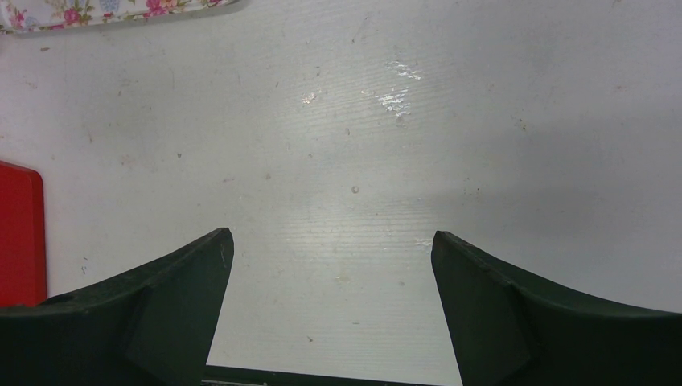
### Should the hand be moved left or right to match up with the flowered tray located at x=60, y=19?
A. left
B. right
A

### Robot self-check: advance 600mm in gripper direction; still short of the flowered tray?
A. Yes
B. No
B

